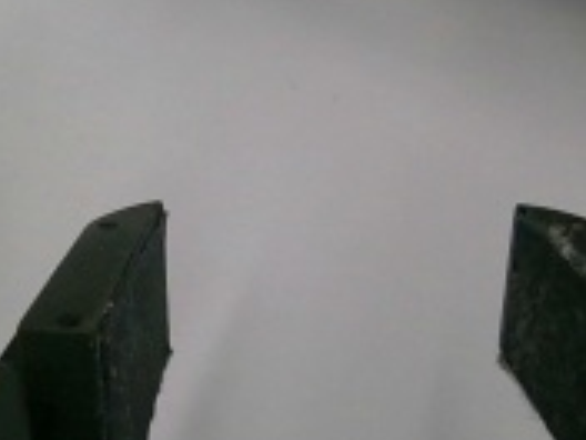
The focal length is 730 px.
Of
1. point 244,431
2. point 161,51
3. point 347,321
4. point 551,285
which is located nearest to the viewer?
point 551,285

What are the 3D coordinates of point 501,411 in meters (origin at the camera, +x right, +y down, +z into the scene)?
(0.056, 0.052, 0.194)

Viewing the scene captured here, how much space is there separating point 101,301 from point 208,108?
142 mm

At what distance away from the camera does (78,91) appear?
0.203 meters

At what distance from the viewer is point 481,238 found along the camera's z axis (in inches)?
8.68

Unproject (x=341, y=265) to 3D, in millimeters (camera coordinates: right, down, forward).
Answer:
(13, 13, 201)

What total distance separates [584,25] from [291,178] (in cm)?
14.7

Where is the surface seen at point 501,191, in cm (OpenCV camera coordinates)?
(6.6, -0.9, 23.2)

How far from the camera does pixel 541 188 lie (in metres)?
0.237

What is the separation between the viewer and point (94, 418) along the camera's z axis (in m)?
0.073

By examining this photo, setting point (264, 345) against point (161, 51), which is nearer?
point (264, 345)

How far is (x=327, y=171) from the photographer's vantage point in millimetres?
216

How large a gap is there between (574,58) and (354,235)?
0.411 ft

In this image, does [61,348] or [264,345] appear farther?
[264,345]

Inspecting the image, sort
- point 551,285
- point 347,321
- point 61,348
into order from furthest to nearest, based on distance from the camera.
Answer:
point 347,321 → point 551,285 → point 61,348

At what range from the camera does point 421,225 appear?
8.53 inches

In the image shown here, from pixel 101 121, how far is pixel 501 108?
0.133 meters

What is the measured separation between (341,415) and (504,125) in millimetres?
119

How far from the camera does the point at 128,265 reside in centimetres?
8.7

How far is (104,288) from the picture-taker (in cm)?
8.1

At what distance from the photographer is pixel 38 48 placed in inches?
8.10

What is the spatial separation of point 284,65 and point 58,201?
0.086 metres

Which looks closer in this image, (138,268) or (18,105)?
(138,268)
